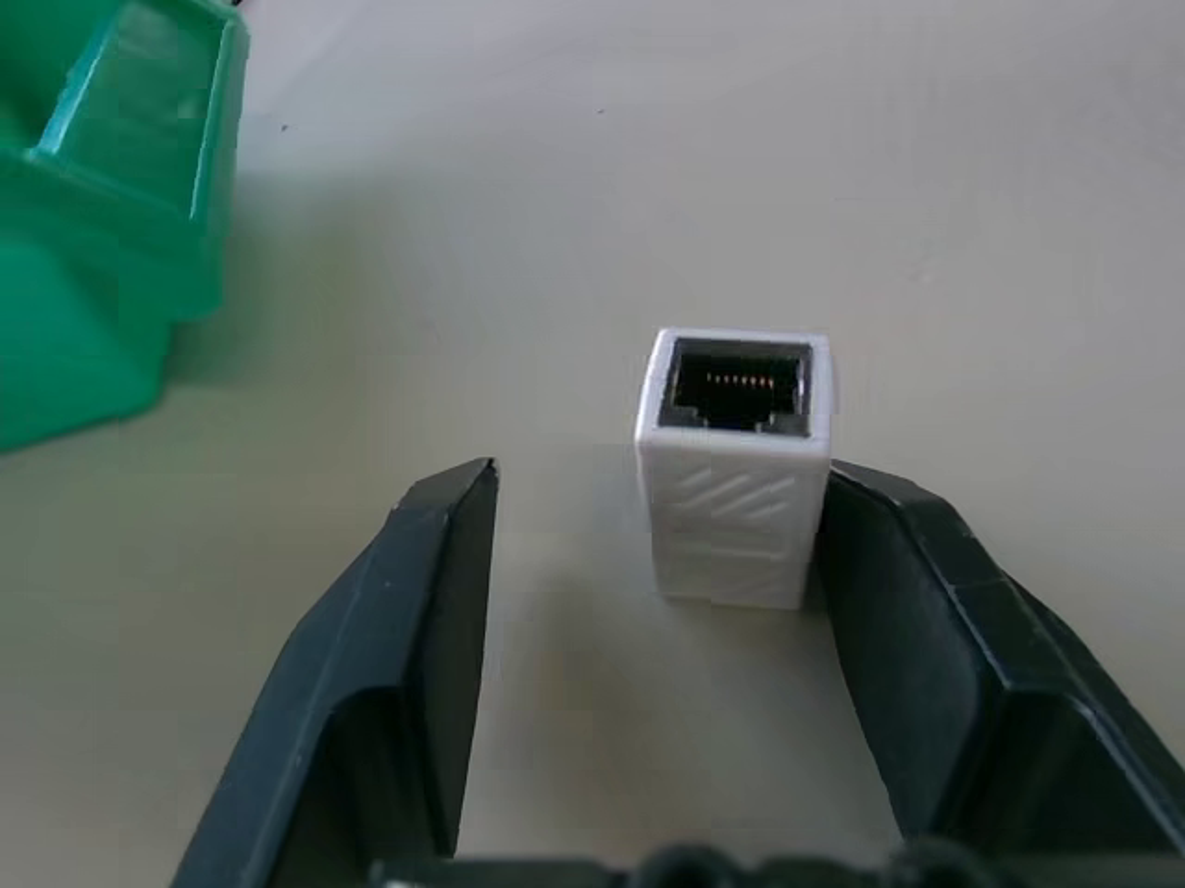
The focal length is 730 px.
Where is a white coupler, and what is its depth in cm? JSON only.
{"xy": [737, 467], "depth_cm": 8.0}
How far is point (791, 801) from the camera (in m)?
0.08
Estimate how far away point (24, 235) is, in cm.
10.1
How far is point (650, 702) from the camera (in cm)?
9.2
